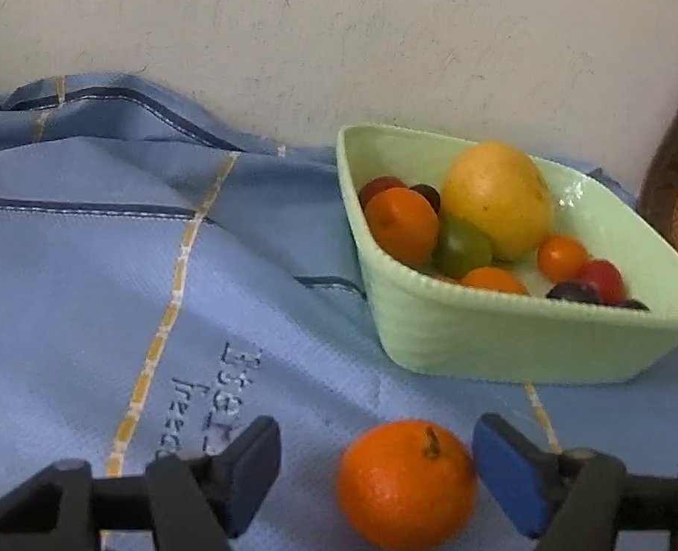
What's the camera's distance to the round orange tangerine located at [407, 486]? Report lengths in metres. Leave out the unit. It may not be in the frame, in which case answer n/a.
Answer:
0.136
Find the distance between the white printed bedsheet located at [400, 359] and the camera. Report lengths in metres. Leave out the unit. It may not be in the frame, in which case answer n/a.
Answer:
n/a
